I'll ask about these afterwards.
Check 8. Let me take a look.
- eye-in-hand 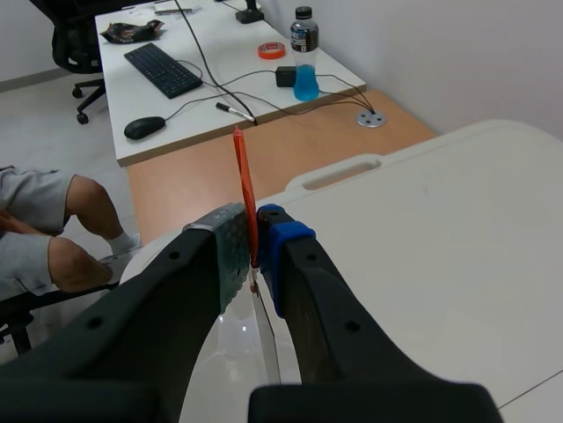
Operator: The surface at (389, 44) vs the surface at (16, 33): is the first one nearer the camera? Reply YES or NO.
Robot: YES
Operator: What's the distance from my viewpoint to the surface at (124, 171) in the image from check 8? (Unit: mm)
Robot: 1903
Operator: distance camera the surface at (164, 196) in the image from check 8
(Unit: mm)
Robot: 725
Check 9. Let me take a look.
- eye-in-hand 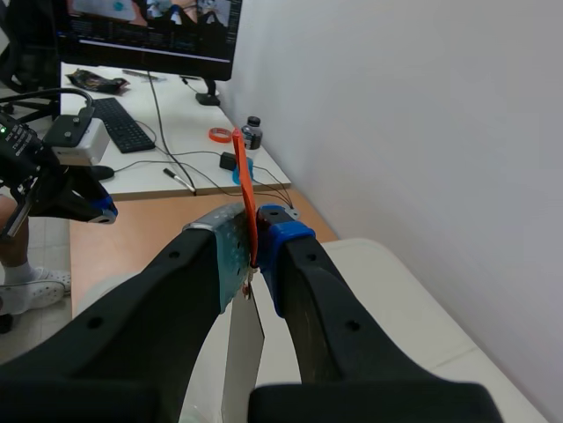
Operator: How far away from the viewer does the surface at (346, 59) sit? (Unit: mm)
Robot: 914
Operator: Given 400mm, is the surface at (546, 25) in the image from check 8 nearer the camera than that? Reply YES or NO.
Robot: NO
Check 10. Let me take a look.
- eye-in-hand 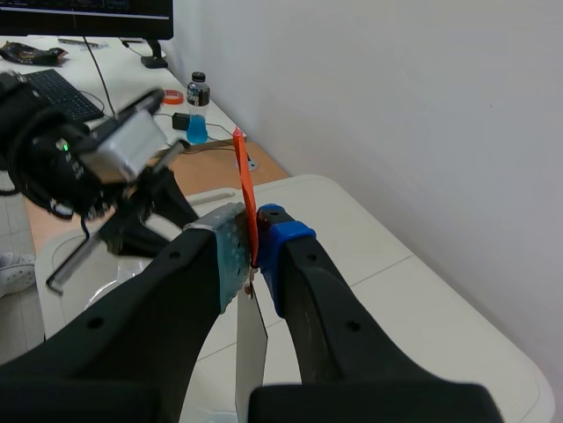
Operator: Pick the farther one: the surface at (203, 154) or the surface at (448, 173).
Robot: surface at (203, 154)
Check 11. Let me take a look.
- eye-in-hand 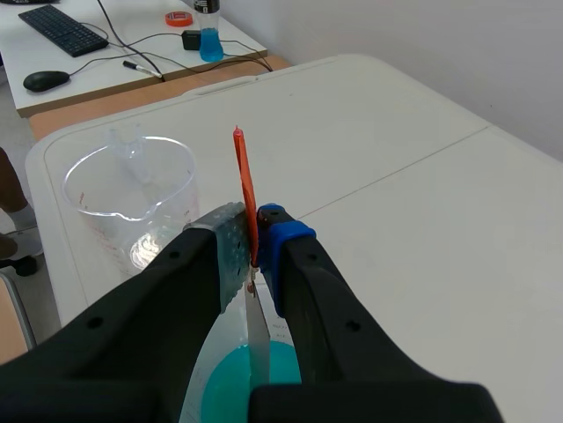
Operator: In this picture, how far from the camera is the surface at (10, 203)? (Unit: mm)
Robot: 1207
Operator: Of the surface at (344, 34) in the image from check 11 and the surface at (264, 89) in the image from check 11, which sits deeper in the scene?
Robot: surface at (344, 34) in the image from check 11
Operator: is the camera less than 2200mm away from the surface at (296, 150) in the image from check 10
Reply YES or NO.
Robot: YES
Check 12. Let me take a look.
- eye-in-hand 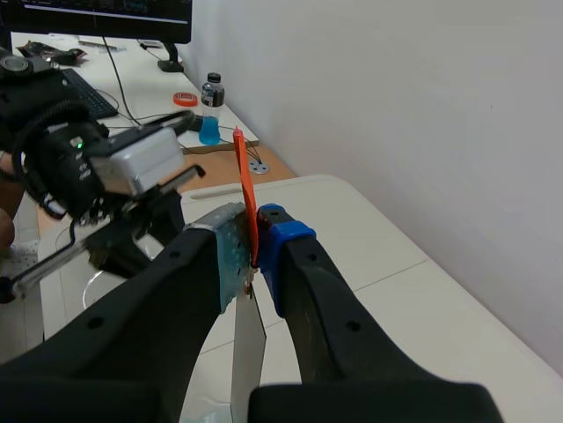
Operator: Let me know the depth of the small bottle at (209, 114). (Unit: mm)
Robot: 1079
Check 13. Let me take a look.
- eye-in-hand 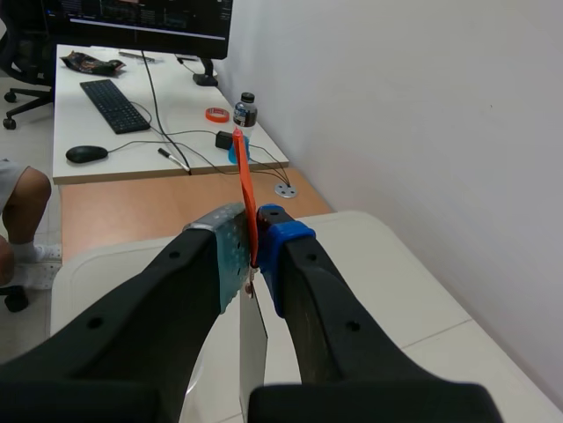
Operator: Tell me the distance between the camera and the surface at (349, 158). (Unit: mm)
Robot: 919
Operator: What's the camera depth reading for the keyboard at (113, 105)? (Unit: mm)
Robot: 1197
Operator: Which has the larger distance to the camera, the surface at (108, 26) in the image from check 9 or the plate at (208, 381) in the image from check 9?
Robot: surface at (108, 26) in the image from check 9
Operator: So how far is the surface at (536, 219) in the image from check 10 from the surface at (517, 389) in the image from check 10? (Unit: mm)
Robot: 259
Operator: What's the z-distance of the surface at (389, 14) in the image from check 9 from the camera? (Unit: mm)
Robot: 776
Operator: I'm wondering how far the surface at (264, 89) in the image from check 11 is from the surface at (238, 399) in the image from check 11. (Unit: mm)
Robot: 412
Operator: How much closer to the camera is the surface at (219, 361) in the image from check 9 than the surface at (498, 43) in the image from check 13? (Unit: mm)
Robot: 130
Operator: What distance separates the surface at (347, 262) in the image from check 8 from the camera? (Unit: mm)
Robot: 333
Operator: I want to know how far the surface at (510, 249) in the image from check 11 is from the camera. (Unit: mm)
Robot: 329
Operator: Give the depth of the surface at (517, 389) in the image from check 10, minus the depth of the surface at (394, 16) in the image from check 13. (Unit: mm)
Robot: -276
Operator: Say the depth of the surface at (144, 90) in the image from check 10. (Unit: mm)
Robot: 1334
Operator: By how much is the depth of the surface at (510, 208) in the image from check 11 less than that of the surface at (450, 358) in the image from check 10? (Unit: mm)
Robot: 99
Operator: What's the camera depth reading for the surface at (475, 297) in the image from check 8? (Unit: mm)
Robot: 299
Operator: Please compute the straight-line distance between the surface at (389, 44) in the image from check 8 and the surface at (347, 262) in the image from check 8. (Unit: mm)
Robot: 703
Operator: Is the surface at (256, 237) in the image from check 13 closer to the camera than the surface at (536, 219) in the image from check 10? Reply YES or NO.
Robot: YES
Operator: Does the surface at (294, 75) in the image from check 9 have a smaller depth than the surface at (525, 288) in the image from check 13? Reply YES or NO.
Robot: NO
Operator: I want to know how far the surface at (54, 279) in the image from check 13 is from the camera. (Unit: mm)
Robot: 421
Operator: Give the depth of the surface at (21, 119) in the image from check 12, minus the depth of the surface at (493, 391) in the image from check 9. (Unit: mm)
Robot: -228
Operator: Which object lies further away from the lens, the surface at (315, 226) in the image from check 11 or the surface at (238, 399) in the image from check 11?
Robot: surface at (315, 226) in the image from check 11
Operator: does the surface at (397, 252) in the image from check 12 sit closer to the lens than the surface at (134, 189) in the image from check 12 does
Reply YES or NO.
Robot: NO
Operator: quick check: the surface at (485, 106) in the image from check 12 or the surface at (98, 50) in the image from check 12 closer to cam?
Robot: surface at (485, 106) in the image from check 12
